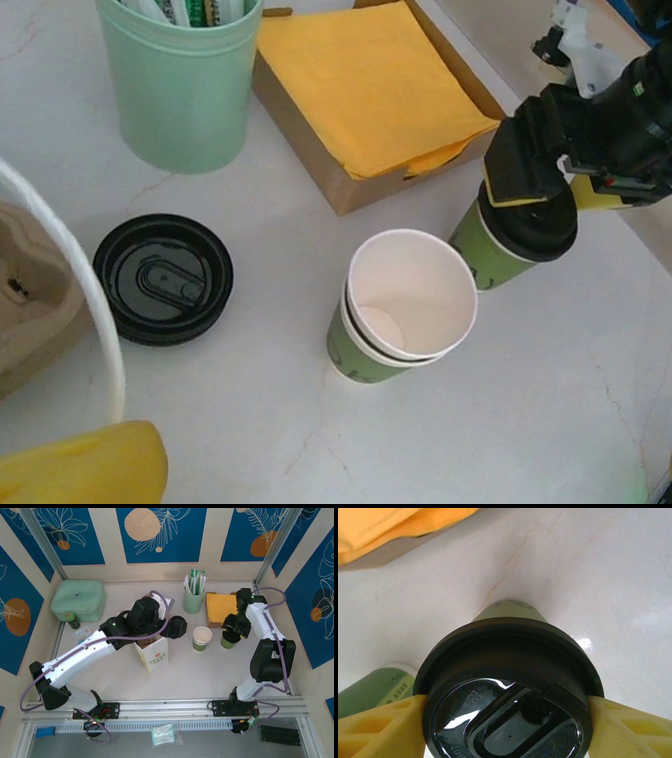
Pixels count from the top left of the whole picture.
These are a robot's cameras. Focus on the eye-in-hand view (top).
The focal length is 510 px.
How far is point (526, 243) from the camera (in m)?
0.39
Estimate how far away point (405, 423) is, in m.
0.41
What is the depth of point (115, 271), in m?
0.35
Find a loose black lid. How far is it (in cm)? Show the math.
Position in the image: (163, 278)
Endpoints: (144, 216), (191, 339)
Apparent size = sqrt((191 - 144)^2 + (339 - 216)^2) = 132 px
True size ≈ 9.3 cm
Depth = focal length * true size / apparent size = 510 * 9.3 / 132 = 35.9 cm
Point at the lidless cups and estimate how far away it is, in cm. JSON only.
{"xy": [411, 295], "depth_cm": 38.2}
